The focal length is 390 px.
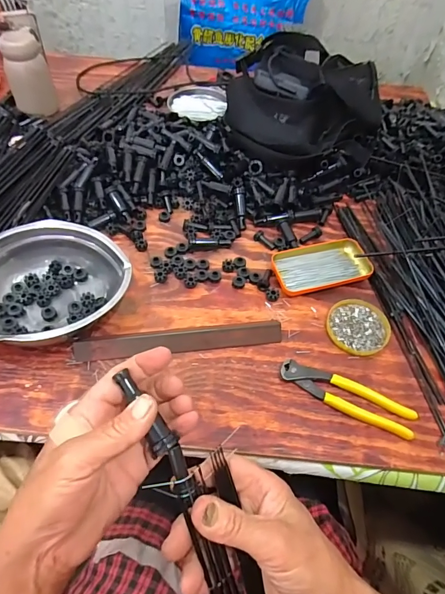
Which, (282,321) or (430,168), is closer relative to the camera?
(282,321)

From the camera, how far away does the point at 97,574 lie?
0.49 m

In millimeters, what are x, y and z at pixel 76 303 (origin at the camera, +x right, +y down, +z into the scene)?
(-200, 8, 528)

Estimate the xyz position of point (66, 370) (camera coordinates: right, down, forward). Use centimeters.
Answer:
(-19.5, 9.2, 48.4)

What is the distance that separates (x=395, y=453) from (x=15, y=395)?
0.45 metres

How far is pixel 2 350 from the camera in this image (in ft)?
1.62

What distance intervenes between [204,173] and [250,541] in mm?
575

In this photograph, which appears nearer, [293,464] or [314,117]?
[293,464]

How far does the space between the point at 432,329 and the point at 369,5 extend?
165.8 centimetres

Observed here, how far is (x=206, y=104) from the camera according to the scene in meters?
0.87

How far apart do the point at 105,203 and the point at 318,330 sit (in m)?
0.40

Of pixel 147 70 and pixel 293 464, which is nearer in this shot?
pixel 293 464

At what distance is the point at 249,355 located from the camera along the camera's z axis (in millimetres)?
507

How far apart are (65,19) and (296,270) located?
1920 mm

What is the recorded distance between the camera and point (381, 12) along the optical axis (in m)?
1.60

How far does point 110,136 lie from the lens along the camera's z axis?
0.69 metres

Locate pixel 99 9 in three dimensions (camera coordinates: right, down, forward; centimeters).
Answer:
(-54.3, -127.1, 170.8)

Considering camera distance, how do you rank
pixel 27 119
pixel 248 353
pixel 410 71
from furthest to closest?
pixel 410 71 > pixel 27 119 > pixel 248 353

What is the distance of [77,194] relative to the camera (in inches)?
24.90

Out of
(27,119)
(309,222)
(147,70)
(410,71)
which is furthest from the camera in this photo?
(410,71)

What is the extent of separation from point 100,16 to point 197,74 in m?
1.11

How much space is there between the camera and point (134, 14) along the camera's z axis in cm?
168.4

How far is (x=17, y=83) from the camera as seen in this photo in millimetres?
764
